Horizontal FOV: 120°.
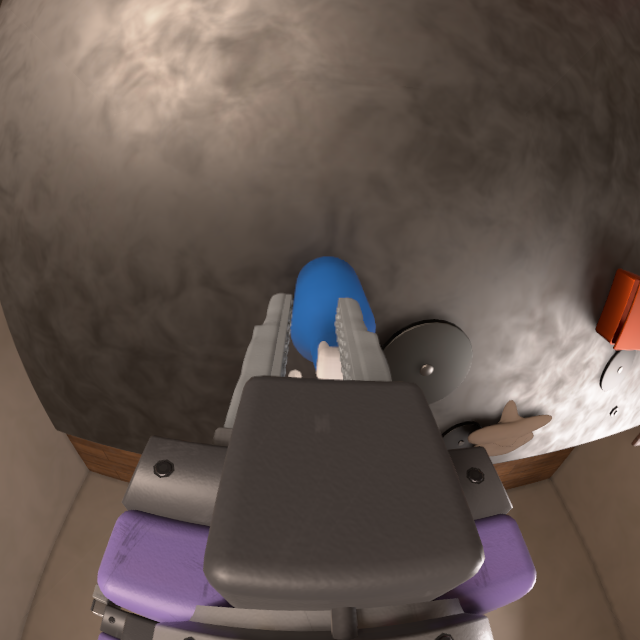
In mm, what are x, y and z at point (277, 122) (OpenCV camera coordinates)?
(-42, -193, 253)

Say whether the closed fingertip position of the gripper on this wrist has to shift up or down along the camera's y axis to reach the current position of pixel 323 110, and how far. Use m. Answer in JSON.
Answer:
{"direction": "up", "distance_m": 0.198}

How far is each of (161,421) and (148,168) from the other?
381mm

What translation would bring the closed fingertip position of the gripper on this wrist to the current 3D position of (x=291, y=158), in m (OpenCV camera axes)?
(-0.025, -0.154, 0.103)

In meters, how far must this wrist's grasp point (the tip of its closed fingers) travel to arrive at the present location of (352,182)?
0.179

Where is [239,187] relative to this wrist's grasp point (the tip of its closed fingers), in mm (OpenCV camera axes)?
(-79, -129, 114)

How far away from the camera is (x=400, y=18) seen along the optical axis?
19.5 cm

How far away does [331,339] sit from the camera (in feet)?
0.677

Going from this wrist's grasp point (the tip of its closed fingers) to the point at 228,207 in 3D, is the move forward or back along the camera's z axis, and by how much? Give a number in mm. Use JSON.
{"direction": "forward", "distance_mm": 123}

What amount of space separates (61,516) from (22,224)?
234.1cm

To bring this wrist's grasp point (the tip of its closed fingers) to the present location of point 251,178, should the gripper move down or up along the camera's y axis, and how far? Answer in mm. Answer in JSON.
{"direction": "up", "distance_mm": 137}

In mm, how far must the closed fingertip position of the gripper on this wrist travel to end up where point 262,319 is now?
196

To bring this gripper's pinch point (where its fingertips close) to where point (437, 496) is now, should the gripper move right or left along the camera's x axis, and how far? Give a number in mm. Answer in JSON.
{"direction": "right", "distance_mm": 17}

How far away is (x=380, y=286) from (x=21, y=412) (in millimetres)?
2112

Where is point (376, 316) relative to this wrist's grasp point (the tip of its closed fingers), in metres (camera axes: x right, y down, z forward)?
(0.070, 0.002, 0.187)

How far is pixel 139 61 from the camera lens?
0.203 m

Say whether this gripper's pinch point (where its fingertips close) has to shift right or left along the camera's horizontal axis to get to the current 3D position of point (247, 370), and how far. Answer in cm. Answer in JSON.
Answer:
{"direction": "left", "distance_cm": 2.2}

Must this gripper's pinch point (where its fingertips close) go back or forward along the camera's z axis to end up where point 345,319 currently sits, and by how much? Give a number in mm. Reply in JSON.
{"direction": "back", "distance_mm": 26}

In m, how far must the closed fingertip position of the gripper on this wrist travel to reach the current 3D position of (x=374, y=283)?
0.183

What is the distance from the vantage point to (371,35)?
20.7cm
